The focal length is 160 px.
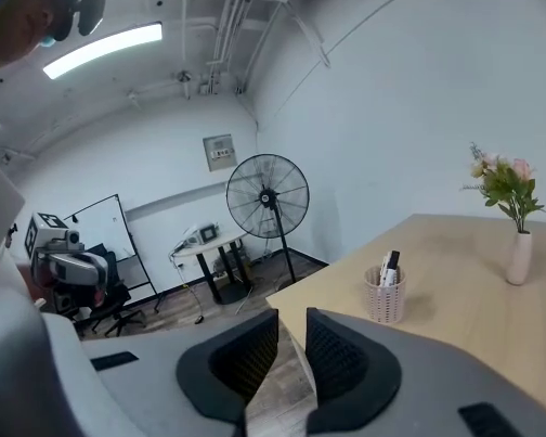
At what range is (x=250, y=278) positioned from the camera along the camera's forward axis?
2.338m

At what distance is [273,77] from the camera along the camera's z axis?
183.0 centimetres

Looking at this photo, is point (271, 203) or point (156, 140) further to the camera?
point (156, 140)

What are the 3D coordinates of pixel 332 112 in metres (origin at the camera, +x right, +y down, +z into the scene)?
(0.484, -0.921, 1.214)

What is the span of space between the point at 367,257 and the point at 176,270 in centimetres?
287.7

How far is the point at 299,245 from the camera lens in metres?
2.546

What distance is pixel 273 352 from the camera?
0.090 meters

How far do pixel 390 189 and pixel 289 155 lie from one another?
1388mm

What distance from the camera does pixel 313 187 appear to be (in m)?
1.777

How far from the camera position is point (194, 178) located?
8.189ft

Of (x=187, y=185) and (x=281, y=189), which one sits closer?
(x=281, y=189)

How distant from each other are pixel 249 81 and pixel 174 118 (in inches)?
54.11

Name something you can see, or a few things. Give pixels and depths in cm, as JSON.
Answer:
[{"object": "standing fan", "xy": [267, 198], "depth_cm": 155.7}]

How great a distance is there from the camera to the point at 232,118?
263.5cm

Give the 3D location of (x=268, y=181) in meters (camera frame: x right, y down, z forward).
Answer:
(-0.050, -0.356, 1.566)

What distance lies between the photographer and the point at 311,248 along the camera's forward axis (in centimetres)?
221.2

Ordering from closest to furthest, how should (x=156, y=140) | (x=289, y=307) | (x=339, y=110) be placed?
(x=289, y=307) → (x=339, y=110) → (x=156, y=140)

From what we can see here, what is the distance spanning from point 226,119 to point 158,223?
205.5cm
